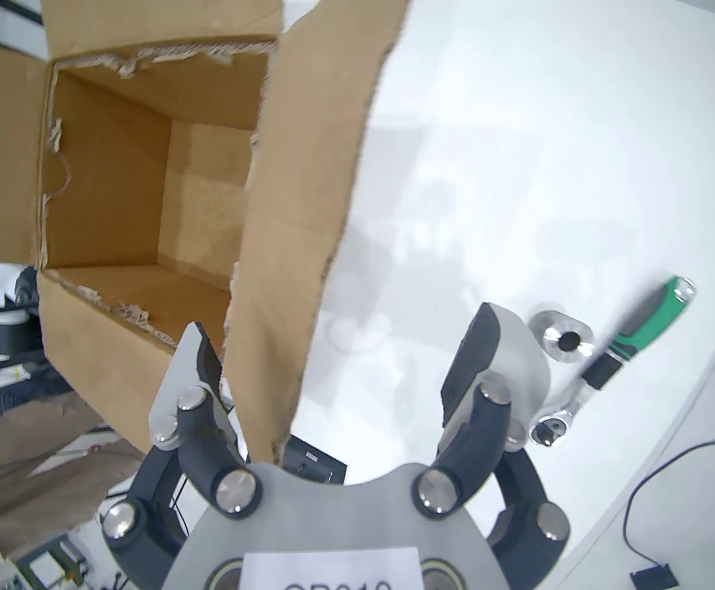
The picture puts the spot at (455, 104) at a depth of 10in.
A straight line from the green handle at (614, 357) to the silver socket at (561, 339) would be 3in long.
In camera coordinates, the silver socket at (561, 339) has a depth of 9in.
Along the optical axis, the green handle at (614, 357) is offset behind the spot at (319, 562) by 7in.
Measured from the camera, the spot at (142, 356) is 9in away.
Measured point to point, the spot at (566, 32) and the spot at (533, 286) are 10in apart.
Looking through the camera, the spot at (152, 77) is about 9in away.
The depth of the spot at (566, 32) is 9in.
